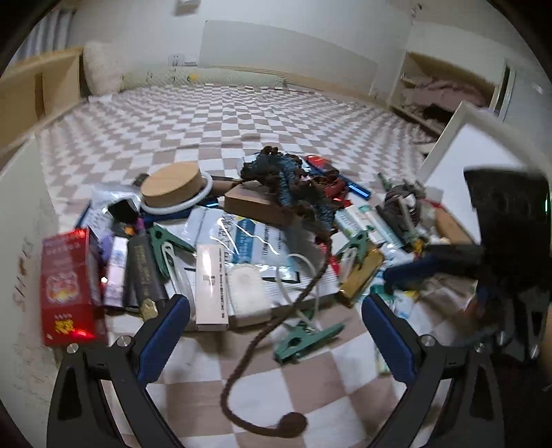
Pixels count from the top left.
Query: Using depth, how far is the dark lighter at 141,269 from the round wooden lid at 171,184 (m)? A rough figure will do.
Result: 0.09 metres.
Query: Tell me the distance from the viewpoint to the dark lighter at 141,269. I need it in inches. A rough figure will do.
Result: 5 inches.
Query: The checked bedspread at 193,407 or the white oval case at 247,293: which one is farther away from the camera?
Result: The white oval case.
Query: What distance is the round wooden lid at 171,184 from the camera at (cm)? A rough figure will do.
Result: 18 centimetres.
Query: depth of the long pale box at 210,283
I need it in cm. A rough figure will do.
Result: 13 centimetres.
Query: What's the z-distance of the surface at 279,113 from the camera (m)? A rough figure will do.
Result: 0.57 metres.
